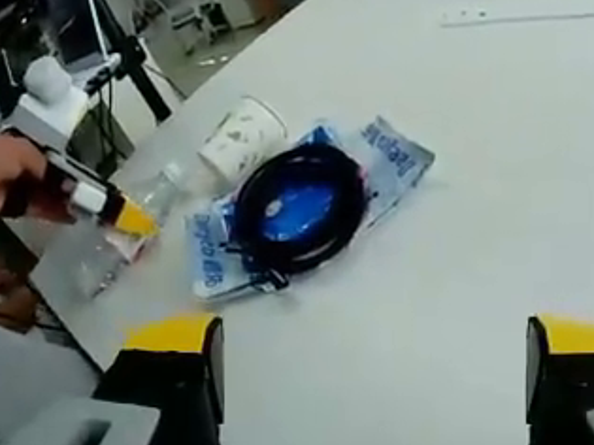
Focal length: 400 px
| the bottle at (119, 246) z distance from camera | 390 mm |
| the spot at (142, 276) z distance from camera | 387 mm |
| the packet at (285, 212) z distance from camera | 327 mm |
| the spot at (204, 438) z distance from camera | 79 mm |
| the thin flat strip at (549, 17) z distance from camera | 388 mm |
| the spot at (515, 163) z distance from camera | 272 mm |
